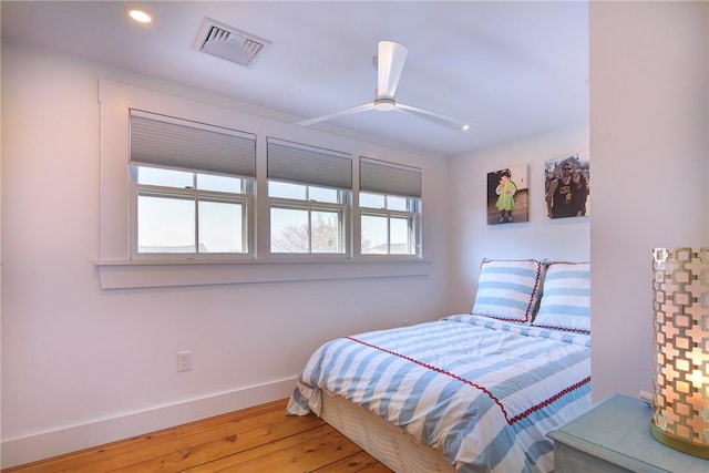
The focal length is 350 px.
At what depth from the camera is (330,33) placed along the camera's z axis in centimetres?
177

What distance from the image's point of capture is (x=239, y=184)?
2.67m

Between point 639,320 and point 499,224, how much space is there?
8.46 feet

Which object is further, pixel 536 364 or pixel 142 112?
pixel 142 112

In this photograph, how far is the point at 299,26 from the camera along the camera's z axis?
172 cm

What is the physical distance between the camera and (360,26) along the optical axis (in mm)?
1710

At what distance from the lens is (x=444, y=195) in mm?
3939

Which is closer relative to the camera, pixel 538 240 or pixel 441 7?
pixel 441 7

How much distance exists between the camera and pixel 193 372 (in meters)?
2.37

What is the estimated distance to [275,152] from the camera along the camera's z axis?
276 centimetres

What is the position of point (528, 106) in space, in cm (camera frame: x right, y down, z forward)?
(131, -97, 265)

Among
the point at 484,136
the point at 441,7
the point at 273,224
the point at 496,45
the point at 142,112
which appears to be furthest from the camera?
the point at 484,136

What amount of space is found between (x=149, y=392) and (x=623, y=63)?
9.22 feet

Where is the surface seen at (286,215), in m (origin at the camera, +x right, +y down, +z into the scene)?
(-0.55, -0.17, 2.86)

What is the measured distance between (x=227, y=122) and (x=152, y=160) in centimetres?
58

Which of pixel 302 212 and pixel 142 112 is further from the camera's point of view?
pixel 302 212

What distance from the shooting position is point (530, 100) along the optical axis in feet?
8.32

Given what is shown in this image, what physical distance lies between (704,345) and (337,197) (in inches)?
105

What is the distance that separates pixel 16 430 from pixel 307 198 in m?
2.22

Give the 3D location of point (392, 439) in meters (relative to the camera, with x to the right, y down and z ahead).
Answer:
(0.19, 1.02, 1.79)

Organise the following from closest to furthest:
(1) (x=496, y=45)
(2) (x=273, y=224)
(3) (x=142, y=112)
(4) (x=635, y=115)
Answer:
1. (4) (x=635, y=115)
2. (1) (x=496, y=45)
3. (3) (x=142, y=112)
4. (2) (x=273, y=224)

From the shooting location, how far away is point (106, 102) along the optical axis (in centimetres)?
211

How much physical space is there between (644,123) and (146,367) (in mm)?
2690
